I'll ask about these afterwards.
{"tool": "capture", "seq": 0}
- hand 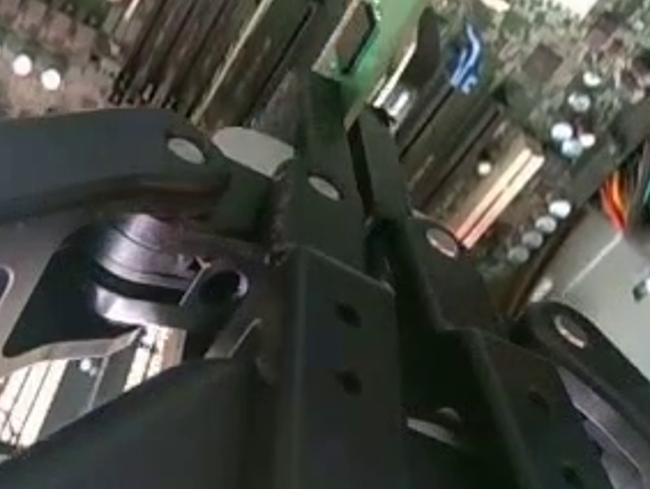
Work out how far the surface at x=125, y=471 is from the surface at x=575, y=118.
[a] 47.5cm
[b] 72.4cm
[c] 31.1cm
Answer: c
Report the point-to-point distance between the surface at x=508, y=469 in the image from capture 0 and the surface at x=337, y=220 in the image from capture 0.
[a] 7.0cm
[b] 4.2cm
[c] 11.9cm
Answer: b
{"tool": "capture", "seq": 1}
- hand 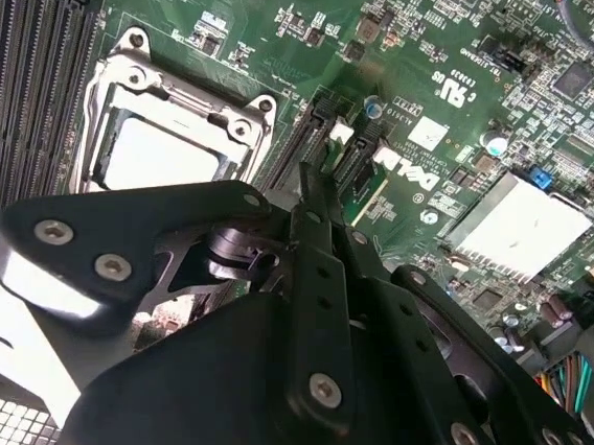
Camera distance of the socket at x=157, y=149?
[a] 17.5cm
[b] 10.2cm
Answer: a
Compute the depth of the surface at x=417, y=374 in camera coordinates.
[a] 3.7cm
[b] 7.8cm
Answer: b
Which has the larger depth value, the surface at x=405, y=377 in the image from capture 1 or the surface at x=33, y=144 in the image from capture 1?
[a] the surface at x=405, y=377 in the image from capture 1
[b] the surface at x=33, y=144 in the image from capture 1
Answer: b
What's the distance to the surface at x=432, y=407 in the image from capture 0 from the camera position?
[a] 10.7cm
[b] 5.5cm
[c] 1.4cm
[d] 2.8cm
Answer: a
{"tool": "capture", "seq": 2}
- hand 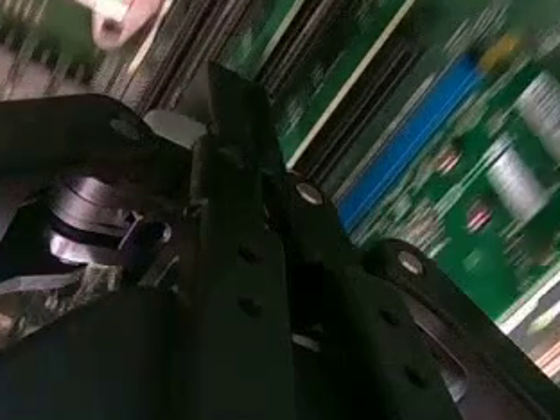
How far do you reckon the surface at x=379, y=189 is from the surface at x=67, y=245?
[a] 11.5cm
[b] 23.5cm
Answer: a
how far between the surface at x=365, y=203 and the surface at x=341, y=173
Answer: 1.2cm
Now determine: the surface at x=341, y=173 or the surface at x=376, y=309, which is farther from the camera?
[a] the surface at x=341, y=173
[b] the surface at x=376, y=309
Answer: a
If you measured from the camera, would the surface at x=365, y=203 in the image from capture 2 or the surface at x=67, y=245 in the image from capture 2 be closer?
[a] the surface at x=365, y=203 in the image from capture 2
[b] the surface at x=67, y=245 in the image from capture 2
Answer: b
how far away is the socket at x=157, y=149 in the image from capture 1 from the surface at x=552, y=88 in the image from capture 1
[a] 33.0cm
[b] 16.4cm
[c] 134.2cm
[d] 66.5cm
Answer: b
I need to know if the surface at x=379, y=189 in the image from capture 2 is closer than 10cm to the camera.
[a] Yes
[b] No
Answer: b
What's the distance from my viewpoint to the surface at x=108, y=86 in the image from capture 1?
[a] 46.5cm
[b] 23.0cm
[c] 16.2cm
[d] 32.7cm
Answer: c
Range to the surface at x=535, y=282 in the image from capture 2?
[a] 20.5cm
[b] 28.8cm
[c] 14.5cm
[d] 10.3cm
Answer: c
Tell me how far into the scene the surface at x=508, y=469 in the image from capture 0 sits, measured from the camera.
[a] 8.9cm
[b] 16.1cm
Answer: a
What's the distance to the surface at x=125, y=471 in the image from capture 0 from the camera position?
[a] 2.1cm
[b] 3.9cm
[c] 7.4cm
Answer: c
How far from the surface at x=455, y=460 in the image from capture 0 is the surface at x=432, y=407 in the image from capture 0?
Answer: 1.2cm
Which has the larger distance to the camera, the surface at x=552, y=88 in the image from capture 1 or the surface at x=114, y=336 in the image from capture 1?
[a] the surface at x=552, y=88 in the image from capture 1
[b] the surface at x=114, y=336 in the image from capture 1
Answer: a
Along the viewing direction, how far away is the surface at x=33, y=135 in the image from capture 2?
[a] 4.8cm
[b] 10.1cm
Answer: b
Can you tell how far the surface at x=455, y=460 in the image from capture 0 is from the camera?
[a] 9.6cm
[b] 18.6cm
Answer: a
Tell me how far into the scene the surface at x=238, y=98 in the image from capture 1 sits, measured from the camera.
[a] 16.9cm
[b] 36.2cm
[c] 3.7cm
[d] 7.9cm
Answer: a
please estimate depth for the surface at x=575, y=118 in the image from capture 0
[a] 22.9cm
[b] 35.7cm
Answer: b
